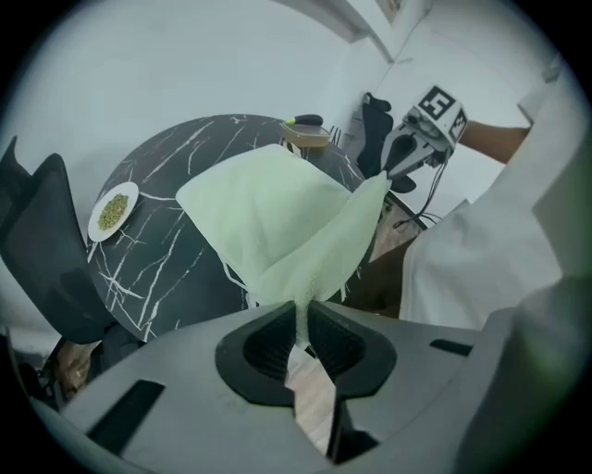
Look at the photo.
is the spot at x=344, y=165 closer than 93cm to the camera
yes
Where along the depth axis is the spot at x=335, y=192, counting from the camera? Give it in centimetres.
31.5cm
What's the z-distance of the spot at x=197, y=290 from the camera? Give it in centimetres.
15.8cm
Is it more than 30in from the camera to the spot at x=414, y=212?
yes
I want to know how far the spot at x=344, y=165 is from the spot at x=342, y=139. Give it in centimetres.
131.5cm
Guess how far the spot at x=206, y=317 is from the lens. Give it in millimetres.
145mm
